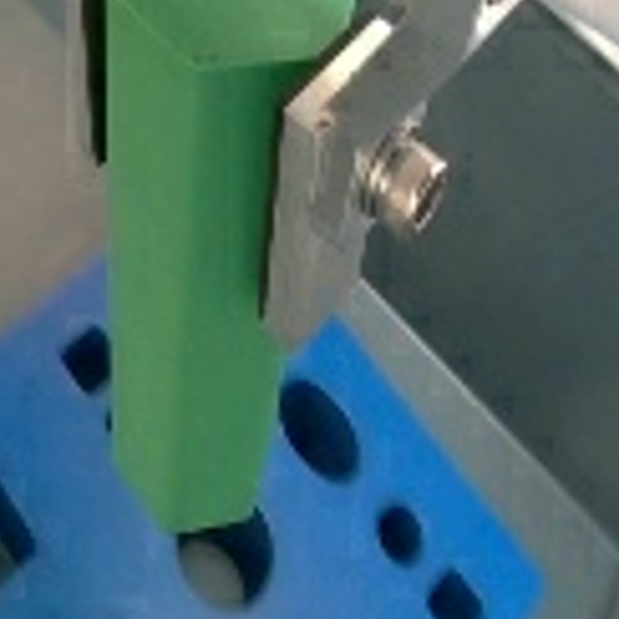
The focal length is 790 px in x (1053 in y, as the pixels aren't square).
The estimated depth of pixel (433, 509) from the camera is 37.9 cm.
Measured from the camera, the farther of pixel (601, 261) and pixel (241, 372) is pixel (601, 261).
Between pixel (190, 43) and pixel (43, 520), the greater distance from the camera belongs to pixel (43, 520).
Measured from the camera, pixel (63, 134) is 46.4 cm away.
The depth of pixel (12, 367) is 33.7 cm.
